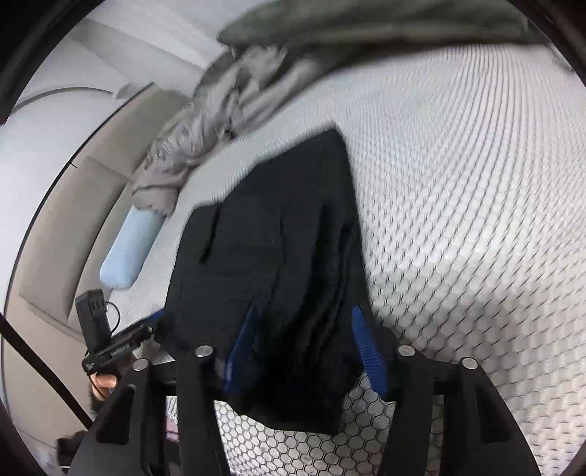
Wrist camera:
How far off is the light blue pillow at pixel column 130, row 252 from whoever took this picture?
682 mm from the camera.
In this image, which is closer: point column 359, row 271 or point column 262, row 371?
point column 262, row 371
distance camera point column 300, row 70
Its depth is about 460 mm.
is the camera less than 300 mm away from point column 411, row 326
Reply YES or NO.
YES
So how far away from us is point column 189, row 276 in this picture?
Maybe 260 mm.
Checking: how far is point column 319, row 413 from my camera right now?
Estimated at 110 mm.
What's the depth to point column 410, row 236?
146 mm, roughly.
